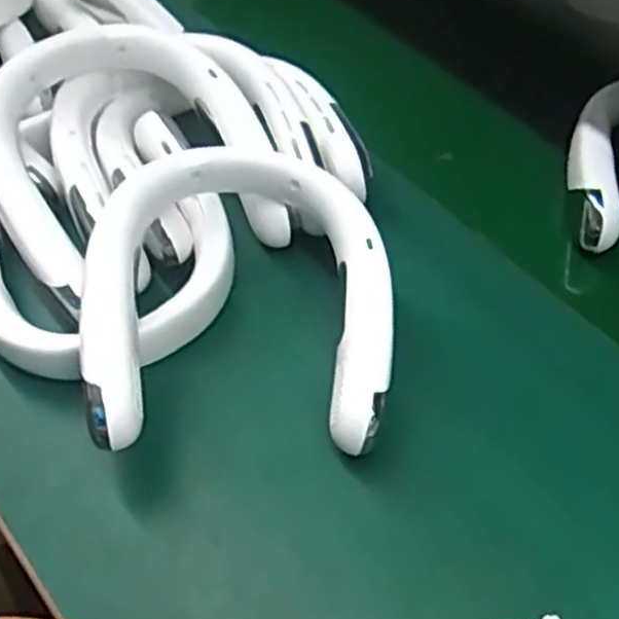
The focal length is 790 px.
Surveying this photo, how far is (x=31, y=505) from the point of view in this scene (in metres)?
0.49

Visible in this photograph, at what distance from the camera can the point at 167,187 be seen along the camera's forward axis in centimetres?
53.0

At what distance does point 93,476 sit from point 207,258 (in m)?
0.16

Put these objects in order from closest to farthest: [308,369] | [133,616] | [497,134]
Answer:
1. [133,616]
2. [308,369]
3. [497,134]

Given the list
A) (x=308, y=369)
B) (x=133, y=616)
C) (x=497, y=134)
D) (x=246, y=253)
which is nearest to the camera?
(x=133, y=616)

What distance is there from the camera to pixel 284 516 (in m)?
0.47

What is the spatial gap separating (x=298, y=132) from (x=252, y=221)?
0.275 feet

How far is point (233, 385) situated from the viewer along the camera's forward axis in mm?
528

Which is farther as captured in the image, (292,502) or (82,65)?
(82,65)

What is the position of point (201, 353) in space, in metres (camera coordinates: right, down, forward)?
(-0.075, 0.031, 0.551)

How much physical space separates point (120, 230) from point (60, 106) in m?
0.17

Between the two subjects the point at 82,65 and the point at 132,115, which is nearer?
the point at 82,65

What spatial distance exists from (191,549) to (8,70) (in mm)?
350

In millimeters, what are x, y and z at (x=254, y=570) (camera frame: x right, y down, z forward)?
(-32, 152, 454)

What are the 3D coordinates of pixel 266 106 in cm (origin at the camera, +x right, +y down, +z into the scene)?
(-3.3, -15.9, 62.8)

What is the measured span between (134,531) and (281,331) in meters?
0.16

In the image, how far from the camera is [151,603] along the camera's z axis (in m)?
0.45

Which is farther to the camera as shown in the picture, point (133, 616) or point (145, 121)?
point (145, 121)

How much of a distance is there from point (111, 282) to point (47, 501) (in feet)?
0.46

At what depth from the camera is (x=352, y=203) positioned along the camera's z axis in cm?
53.4

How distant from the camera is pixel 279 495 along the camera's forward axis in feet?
1.57

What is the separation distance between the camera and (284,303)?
1.854 ft

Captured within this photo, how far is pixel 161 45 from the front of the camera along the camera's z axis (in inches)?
23.11
